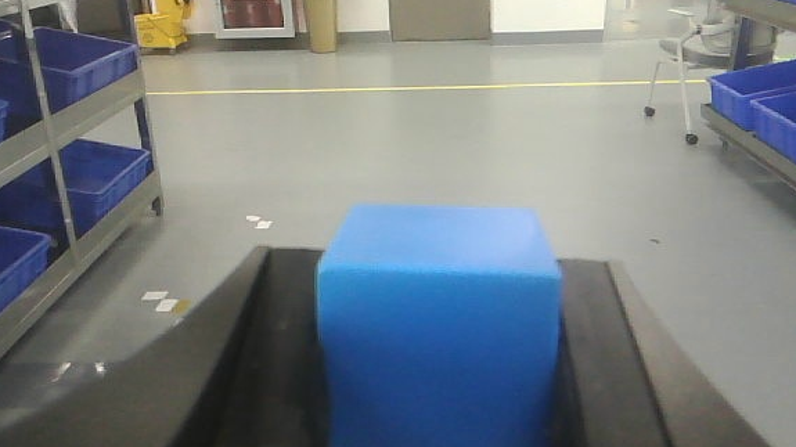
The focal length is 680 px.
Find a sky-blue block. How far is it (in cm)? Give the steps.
Pixel: (439, 296)
Edges: (323, 344), (557, 349)
Span in the image = sqrt((557 - 323)^2 + (349 - 344)^2) = 234 px
Actual span ≈ 3.1 cm
Distance from the camera = focal length * actual span / span in the image = 680 * 3.1 / 234 = 9.0 cm
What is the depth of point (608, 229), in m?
2.408
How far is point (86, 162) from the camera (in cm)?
253.1
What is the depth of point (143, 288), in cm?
213.9
